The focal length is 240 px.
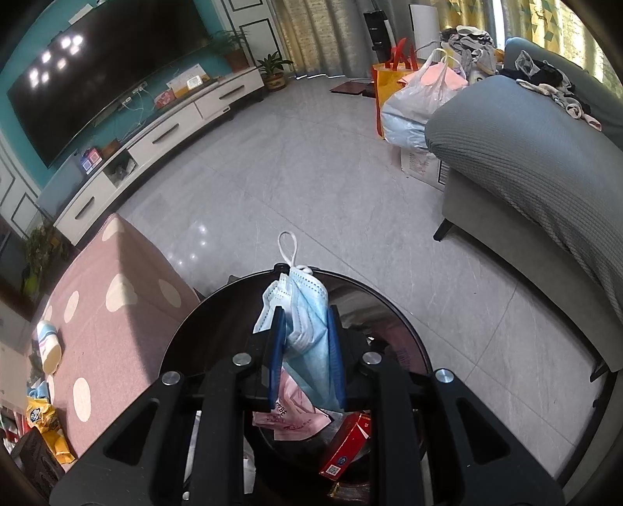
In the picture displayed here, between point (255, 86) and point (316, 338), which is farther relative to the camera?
point (255, 86)

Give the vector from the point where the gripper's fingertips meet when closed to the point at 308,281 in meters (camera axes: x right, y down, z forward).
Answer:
(-0.002, -0.021, 0.001)

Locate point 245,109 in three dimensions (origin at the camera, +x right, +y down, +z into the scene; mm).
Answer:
(-542, -1226, 1742)

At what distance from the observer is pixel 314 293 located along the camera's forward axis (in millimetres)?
126

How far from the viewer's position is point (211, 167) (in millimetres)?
1250

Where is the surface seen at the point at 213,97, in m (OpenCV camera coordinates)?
(-0.731, -1.198, 1.452)

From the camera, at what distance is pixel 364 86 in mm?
1454

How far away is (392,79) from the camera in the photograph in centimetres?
75.1

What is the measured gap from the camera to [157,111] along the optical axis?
1361mm

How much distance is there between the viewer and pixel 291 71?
6.403 ft

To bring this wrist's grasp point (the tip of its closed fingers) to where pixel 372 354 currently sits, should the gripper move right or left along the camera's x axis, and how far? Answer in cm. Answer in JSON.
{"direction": "right", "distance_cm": 2.1}

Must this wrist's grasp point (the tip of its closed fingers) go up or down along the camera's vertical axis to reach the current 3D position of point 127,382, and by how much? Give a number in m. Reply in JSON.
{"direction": "down", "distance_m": 0.105}

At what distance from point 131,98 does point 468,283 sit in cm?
231.4

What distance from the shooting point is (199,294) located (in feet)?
2.42

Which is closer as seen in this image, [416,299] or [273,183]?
[416,299]

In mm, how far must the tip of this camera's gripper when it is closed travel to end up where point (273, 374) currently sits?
57

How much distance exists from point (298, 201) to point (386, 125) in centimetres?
43.0

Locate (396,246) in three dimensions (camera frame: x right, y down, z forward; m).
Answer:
(0.262, -0.021, 0.682)

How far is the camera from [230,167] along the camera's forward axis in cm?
117.9

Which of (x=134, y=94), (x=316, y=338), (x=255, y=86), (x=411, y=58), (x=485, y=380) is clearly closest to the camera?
(x=316, y=338)

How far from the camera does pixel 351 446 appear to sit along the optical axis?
7.66 inches

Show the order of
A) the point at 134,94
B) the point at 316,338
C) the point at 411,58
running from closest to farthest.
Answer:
the point at 316,338, the point at 411,58, the point at 134,94

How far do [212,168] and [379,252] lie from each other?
1051 mm

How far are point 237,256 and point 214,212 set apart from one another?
30.9cm

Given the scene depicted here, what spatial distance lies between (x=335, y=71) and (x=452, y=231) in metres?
1.98

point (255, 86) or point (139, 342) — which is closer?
point (139, 342)

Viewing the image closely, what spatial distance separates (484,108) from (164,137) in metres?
1.85
